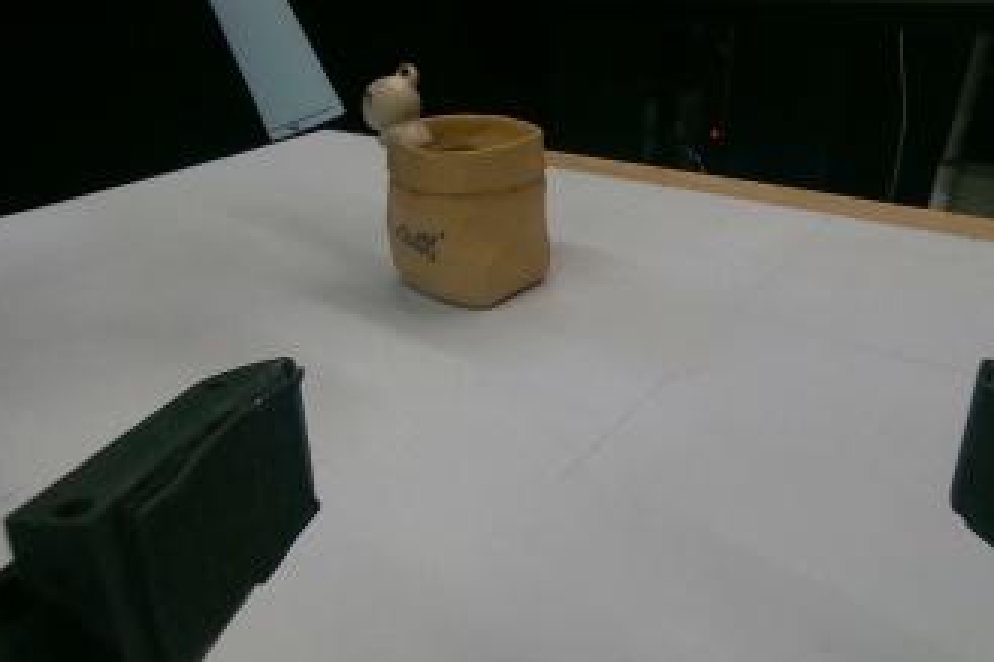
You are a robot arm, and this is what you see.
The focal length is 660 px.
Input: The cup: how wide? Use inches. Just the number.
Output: 3.0
